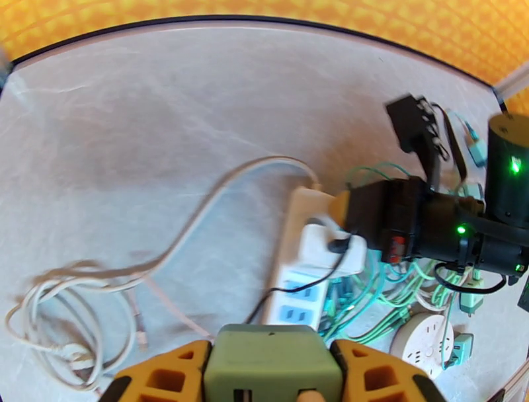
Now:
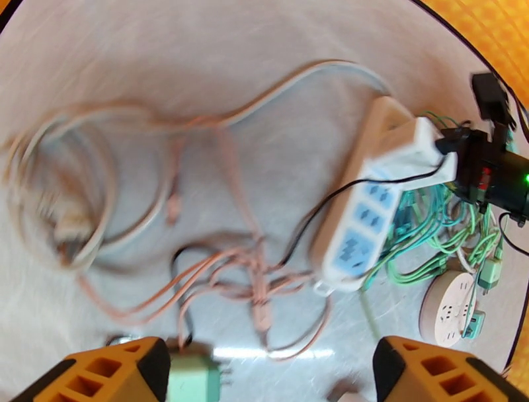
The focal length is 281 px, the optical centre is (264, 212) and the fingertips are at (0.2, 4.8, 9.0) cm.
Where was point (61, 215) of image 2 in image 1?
[70, 354]
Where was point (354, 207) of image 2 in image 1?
[278, 311]
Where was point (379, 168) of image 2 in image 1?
[295, 270]
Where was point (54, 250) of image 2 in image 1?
[74, 375]
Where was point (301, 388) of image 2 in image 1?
out of view
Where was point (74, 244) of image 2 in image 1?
[86, 370]
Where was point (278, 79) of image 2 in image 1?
[194, 209]
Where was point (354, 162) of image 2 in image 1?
[277, 266]
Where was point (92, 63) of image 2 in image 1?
[53, 231]
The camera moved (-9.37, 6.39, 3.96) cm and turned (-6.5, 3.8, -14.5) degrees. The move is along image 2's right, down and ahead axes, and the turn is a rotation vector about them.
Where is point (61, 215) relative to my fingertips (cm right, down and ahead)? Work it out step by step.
Match in image 1: (70, 354)
Lens distortion: too large to triangulate
Depth by eye ≈ 15.0 cm
Right of the camera ≈ -13.8 cm
Down from the camera ≈ 0.2 cm
From the fingertips = (right, down, depth) - fingertips = (-13.8, 0.2, 15.0) - (0.2, 4.8, 9.0) = (-14.0, -4.6, 6.0) cm
If I closed now, would that point be between the fingertips? no
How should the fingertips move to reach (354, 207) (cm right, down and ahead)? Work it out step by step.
Match in image 1: (278, 311)
Lens distortion: small
With the camera's turn undone = (278, 311) rotated by (6.5, -3.8, 14.5) degrees = (239, 275)
Parallax in x = 239 - 354 = -115 px
Pixels from centre = 239 - 264 = -25 px
Depth = (focal length * move right - pixels from centre * move ahead) / parallax = (281 * (-9.37) - (-25) * 3.96) / (-115) = (-2632.97 - (-99)) / (-115) = -2533.97 / (-115) = 22.0 cm
Right of the camera ≈ 7.3 cm
Down from the camera ≈ -0.4 cm
From the fingertips = (right, down, depth) - fingertips = (7.3, -0.4, 22.0) - (0.2, 4.8, 9.0) = (7.1, -5.2, 13.0) cm
If I closed now, would that point be between the fingertips? no
